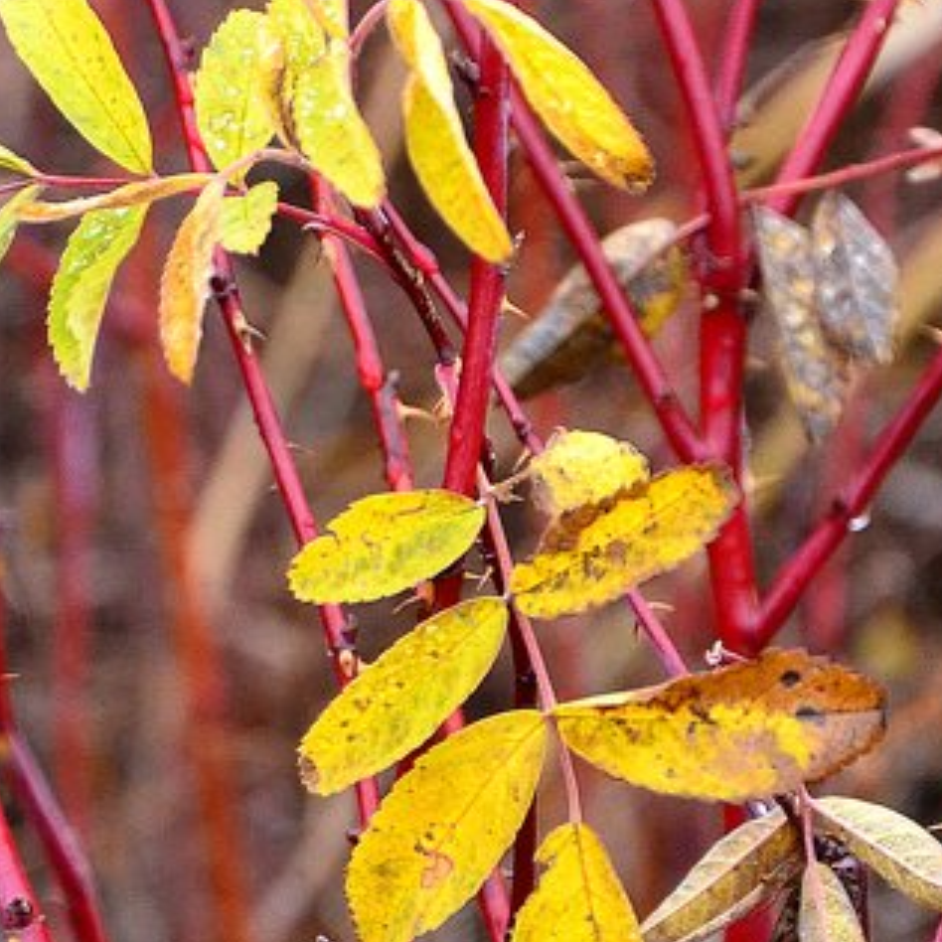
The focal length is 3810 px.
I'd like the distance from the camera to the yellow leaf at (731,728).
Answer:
399 millimeters
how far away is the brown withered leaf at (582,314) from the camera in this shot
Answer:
459 millimeters
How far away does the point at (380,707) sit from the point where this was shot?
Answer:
401 millimeters
